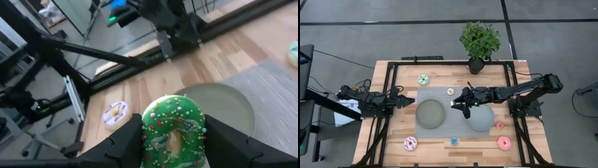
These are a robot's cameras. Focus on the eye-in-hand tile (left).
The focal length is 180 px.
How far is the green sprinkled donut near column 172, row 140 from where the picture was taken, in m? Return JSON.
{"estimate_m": 0.094}
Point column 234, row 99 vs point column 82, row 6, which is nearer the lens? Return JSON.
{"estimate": "point column 234, row 99"}
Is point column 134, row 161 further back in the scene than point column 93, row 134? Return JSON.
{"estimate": false}
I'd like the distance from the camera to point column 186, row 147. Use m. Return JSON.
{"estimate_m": 0.091}
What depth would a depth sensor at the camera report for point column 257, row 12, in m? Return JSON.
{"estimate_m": 0.520}
